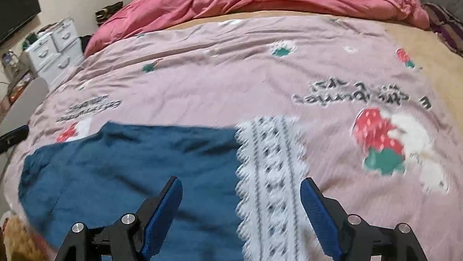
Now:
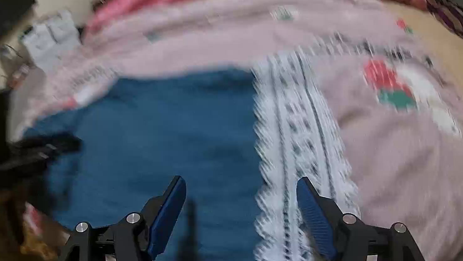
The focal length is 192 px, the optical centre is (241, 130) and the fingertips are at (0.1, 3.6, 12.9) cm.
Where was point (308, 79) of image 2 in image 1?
[292, 146]
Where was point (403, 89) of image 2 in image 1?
[394, 144]
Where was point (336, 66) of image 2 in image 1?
[325, 120]
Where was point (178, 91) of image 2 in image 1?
[165, 143]
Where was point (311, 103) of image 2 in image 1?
[291, 176]
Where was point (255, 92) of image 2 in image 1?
[238, 158]
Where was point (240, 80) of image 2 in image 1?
[224, 144]
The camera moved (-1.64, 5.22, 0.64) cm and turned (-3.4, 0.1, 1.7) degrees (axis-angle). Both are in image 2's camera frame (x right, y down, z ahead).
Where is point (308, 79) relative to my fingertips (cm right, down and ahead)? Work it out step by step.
Match in image 1: (292, 146)
Lens distortion: too large to triangulate
Depth by eye ≈ 18.0 cm
Right of the camera ≈ 6.8 cm
Down from the camera ≈ -5.2 cm
Offset = (right, down, depth) - fingertips = (6.8, -5.2, 18.0) - (0.1, 3.6, 12.9) = (6.7, -8.8, 5.1) cm
Between the fingers? no
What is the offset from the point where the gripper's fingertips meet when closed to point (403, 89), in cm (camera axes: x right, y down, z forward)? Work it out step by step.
Match in image 1: (394, 144)
Lens distortion: too large to triangulate
Depth by eye ≈ 16.7 cm
Right of the camera ≈ 19.8 cm
Down from the camera ≈ -5.1 cm
Offset = (right, down, depth) - fingertips = (19.8, -5.1, 16.7) - (0.1, 3.6, 12.9) = (19.7, -8.7, 3.8) cm
Between the fingers? no
